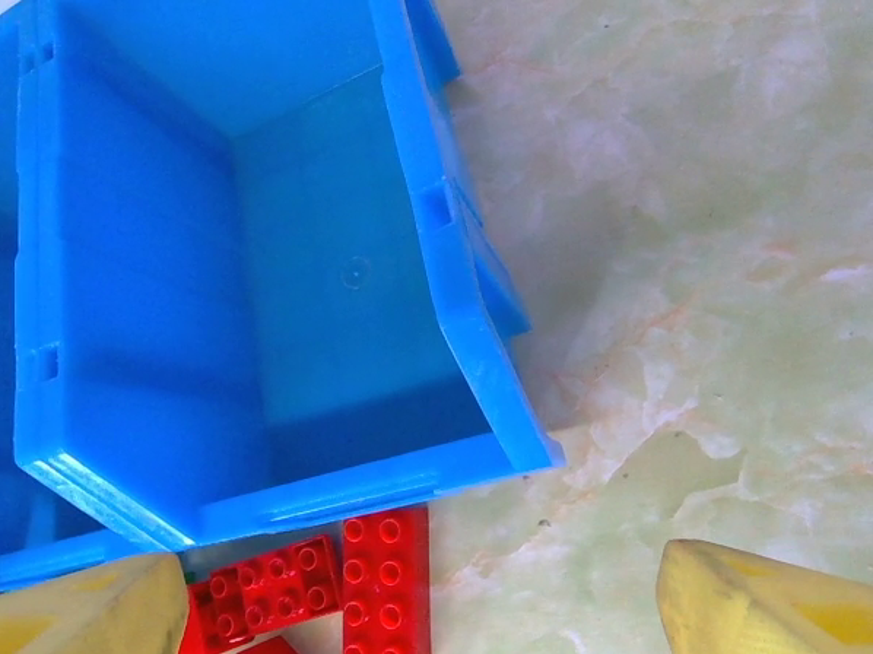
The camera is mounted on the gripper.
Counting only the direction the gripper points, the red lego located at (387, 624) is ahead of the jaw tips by 86mm.
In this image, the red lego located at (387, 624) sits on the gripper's left.
